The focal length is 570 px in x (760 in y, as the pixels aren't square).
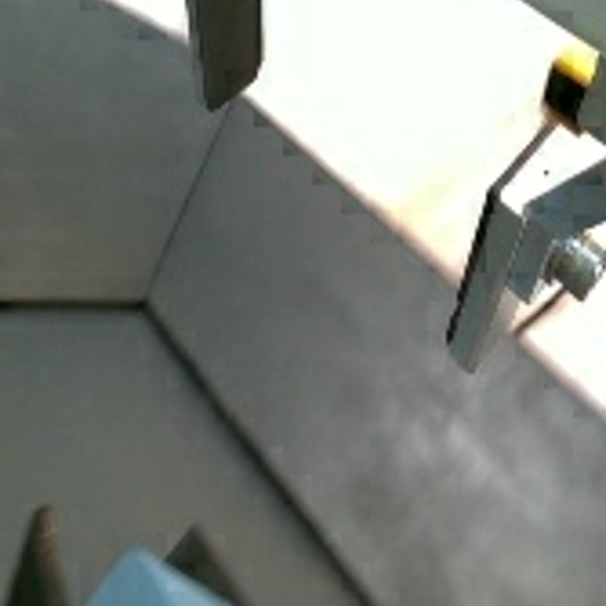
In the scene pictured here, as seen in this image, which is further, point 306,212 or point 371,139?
point 371,139

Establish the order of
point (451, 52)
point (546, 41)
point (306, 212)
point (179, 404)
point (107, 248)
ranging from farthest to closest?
point (451, 52), point (546, 41), point (306, 212), point (107, 248), point (179, 404)

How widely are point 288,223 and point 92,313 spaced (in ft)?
0.593

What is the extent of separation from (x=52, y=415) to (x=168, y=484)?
0.262 feet

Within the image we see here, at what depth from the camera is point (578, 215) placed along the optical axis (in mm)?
98

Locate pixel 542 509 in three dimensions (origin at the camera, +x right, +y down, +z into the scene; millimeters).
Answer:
(166, 108, 393)

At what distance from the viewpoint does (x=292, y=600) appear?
35.1 cm

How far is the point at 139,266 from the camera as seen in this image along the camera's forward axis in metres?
0.498

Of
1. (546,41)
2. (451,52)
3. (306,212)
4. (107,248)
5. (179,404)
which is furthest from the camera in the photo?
(451,52)

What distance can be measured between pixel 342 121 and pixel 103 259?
320 millimetres

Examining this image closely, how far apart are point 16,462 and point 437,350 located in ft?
1.001

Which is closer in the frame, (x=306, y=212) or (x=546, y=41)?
(x=306, y=212)

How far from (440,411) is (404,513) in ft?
0.223

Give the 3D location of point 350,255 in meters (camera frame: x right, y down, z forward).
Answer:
(0.041, -0.031, 0.503)

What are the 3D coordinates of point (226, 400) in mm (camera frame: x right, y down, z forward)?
(-60, 58, 451)

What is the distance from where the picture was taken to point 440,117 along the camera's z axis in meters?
0.611

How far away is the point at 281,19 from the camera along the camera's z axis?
0.725m

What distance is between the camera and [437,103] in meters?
0.614

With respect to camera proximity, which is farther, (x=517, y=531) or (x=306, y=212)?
(x=306, y=212)

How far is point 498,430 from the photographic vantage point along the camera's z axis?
0.422 meters

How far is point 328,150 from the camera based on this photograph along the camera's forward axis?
67.3 cm

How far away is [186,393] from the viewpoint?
0.453m

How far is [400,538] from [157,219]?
0.297 meters
